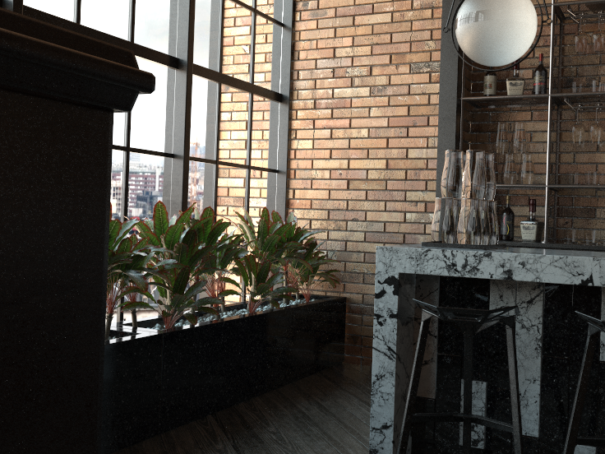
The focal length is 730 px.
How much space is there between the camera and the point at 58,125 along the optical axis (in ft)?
2.06

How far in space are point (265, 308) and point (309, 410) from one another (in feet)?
3.19

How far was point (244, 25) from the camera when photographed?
488 cm

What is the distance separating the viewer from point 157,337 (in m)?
3.28

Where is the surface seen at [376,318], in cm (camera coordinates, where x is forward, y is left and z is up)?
(293, -30, -37)

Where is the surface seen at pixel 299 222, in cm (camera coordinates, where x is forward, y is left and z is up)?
(528, 2, 3)

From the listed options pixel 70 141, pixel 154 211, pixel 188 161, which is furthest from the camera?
pixel 188 161

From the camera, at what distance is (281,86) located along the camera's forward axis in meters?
5.33

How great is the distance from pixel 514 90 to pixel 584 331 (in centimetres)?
236

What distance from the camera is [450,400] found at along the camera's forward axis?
2993mm

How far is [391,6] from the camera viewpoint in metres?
4.96

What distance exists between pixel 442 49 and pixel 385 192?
102 centimetres

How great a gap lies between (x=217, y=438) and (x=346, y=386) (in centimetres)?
126

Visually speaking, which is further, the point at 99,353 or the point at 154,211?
the point at 154,211

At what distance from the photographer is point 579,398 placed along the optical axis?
239 centimetres

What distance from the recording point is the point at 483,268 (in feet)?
8.94

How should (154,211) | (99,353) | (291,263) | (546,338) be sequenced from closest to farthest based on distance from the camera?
(99,353) < (546,338) < (154,211) < (291,263)

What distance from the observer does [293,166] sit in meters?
5.31

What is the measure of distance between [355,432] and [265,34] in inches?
114

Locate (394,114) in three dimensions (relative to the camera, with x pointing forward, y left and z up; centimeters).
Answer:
(495, -63, 77)

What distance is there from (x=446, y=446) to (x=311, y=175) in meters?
2.62

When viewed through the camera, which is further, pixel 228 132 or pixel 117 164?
pixel 228 132

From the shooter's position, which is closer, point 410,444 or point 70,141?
point 70,141
